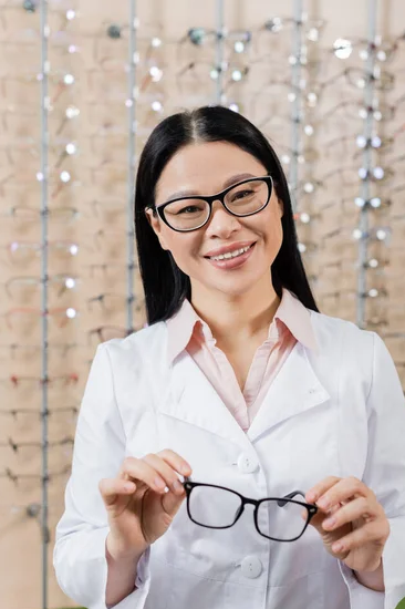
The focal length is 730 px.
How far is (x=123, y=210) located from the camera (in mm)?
2220

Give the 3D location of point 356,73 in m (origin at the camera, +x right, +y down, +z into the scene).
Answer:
(0.49, -0.74, 2.35)

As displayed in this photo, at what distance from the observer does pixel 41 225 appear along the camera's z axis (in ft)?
7.05

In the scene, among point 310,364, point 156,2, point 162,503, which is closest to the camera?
point 162,503

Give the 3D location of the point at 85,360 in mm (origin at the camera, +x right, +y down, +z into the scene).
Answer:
(-358, 171, 2233)

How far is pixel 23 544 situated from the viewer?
2226 millimetres

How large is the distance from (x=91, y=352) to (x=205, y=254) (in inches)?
52.7

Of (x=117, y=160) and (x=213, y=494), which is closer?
(x=213, y=494)

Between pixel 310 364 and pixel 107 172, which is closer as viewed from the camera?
pixel 310 364

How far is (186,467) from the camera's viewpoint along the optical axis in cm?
81

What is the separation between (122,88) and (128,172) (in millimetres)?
249

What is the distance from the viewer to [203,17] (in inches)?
88.1

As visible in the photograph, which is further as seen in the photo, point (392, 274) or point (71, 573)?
point (392, 274)

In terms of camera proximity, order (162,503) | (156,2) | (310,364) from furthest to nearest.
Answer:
(156,2), (310,364), (162,503)

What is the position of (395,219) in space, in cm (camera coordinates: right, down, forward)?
(64, -28, 242)

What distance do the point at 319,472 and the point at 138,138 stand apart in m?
1.48

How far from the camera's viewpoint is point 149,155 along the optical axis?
1026 mm

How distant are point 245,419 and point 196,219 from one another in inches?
11.1

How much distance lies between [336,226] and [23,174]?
100cm

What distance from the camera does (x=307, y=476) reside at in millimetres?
950

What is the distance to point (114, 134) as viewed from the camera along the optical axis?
2.20m

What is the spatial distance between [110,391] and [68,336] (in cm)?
124

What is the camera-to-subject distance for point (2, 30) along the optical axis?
2090 millimetres
